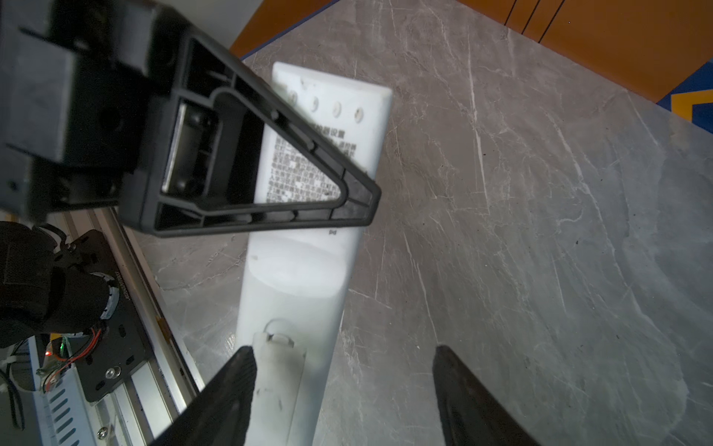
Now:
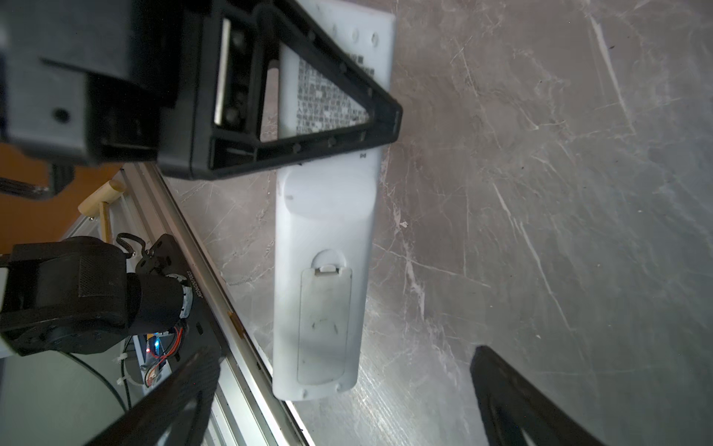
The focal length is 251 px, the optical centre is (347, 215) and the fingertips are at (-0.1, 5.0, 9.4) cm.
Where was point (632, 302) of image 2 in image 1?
[475, 325]
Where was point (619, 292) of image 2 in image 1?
[468, 318]
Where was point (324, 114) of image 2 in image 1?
[295, 184]
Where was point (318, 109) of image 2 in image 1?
[290, 178]
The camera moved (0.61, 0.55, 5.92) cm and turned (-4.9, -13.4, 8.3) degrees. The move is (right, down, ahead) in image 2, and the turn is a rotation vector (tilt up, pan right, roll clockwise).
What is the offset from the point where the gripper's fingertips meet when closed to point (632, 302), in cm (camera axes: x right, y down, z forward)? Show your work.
In image 1: (475, 325)
Lens distortion: small
Corrected for the turn = (475, 325) rotated by (4.9, 13.4, -8.3) degrees = (571, 290)
Disparity in x = 571 - 632 = -61 px
Pixels from centre = 571 - 347 = 224 px
Depth = (focal length * move right - pixels from centre * move ahead) / disparity = (251 * 0.61 - 224 * 5.92) / (-61) = (153.11 - 1326.08) / (-61) = -1172.97 / (-61) = 19.2 cm
Right of the camera ≈ 21.9 cm
Down from the camera ≈ 6.3 cm
Offset = (right, down, depth) - fingertips = (21.9, 6.3, 19.2) - (-0.1, 5.0, 9.4) = (22.0, 1.3, 9.8) cm
If I closed now, would that point be between the fingertips? no
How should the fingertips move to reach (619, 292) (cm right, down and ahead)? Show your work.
In image 1: (468, 318)
Lens distortion: small
Corrected for the turn = (468, 318) rotated by (4.9, 13.4, -8.3) degrees = (561, 283)
Disparity in x = 561 - 619 = -58 px
Pixels from centre = 561 - 347 = 214 px
Depth = (focal length * move right - pixels from centre * move ahead) / disparity = (251 * 0.61 - 214 * 5.92) / (-58) = (153.11 - 1266.88) / (-58) = -1113.77 / (-58) = 19.2 cm
Right of the camera ≈ 20.9 cm
Down from the camera ≈ 5.5 cm
Offset = (right, down, depth) - fingertips = (20.9, 5.5, 19.2) - (-0.1, 5.0, 9.4) = (21.0, 0.5, 9.8) cm
If I closed now, would that point be between the fingertips? no
